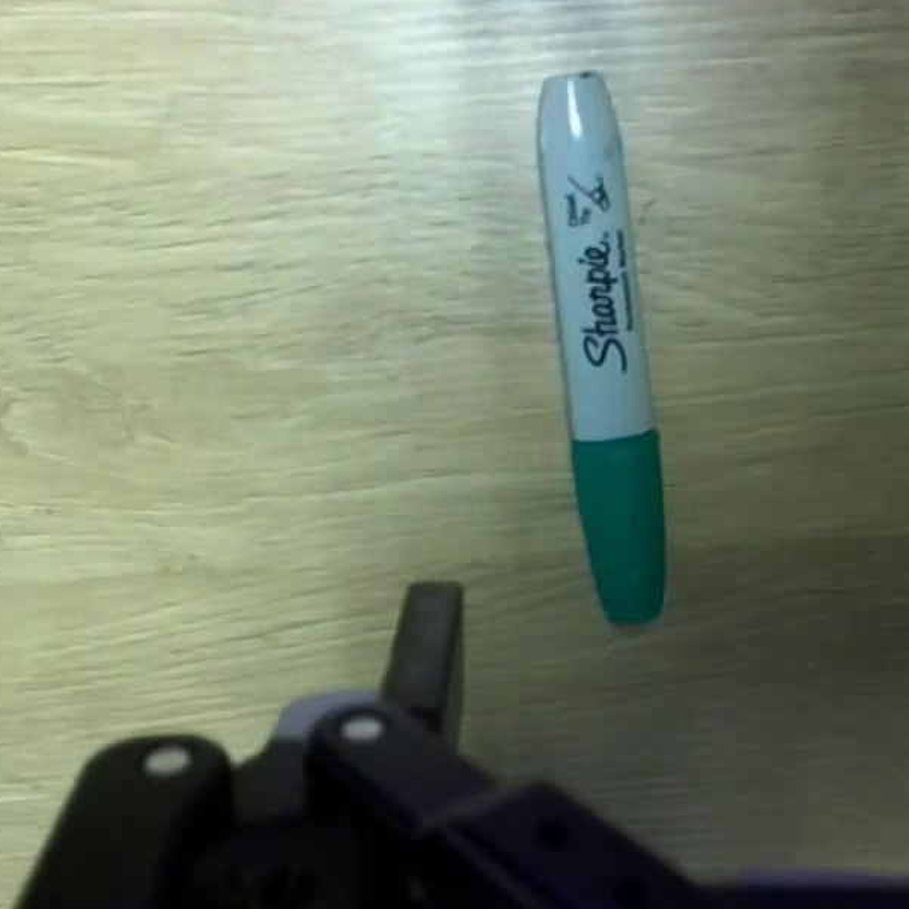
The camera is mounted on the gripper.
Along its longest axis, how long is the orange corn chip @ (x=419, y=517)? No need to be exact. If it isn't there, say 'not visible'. not visible
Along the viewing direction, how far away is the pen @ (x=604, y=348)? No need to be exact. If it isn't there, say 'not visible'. The pen @ (x=604, y=348) lies at roughly 28 cm from the camera.
